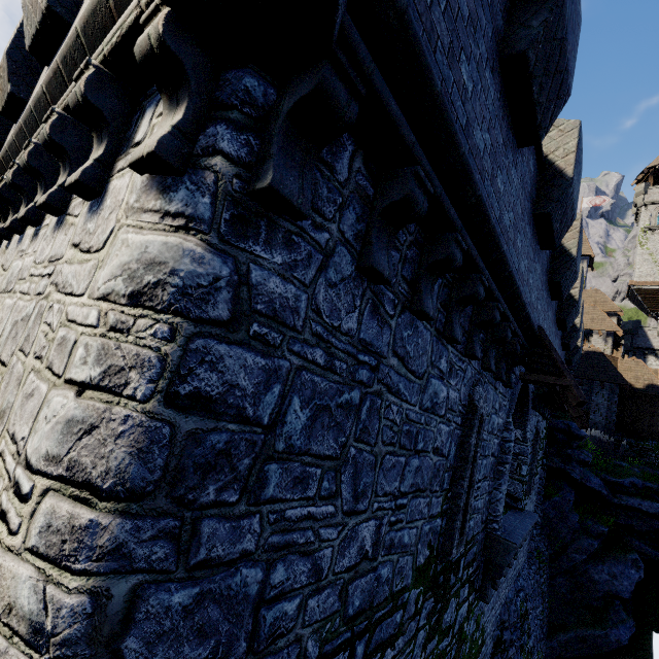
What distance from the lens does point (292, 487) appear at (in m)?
2.22

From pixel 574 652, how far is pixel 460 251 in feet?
71.5

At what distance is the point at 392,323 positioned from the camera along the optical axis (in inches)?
121

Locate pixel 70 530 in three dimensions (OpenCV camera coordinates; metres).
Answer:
(-1.18, 0.92, 1.50)

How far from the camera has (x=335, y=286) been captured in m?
2.37

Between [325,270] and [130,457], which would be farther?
[325,270]

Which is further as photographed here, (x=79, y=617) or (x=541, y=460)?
(x=541, y=460)

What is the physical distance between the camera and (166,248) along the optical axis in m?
1.73

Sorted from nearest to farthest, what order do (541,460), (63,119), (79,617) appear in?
(79,617), (63,119), (541,460)

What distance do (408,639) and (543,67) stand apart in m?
6.95

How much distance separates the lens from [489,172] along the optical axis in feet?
11.9

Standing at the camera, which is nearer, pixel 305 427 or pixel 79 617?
pixel 79 617

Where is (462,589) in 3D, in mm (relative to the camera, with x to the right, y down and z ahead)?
(2453, 4784, 6062)

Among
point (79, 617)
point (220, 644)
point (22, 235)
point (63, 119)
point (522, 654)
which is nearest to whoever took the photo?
point (79, 617)

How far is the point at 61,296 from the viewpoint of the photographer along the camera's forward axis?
224 cm

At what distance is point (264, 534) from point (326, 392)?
972mm

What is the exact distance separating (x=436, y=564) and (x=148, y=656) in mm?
4356

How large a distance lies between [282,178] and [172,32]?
91cm

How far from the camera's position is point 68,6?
4.34 m

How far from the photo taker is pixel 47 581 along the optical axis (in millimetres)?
1471

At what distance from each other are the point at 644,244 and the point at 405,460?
6855 centimetres

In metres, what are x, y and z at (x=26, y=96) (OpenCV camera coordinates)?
(-5.75, -4.42, 6.25)

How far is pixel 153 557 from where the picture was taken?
1.59m
